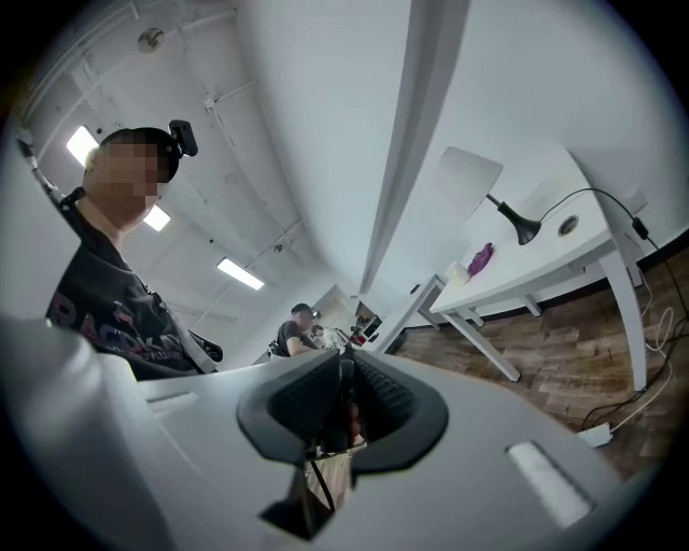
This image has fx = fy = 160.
Tell me the distance from the camera to point column 385, row 129.
[A] 0.26 meters [B] 0.68 meters [C] 0.42 meters
-> [B] 0.68 meters
Is the distance from the camera to point column 427, row 210 smaller than the distance from the camera to point column 243, row 146?
[A] No [B] Yes
-> [B] Yes
Would you say point column 366, row 327 sits under 2 meters away from the camera?
[A] Yes [B] No
-> [B] No
How far is point column 366, row 327 from point column 435, row 252?
[A] 1.84 meters [B] 3.85 meters
-> [B] 3.85 meters
Tell me the distance from the viewpoint to point column 435, row 252.
[A] 2.71 meters [B] 1.28 meters
-> [B] 1.28 meters
distance camera point column 357, row 200
[A] 1.98 meters [B] 1.35 meters
-> [B] 1.35 meters
Looking at this photo, what's the depth of point column 251, row 284?
[A] 4.58 meters [B] 2.73 meters [C] 1.63 meters [D] 0.97 meters
-> [B] 2.73 meters
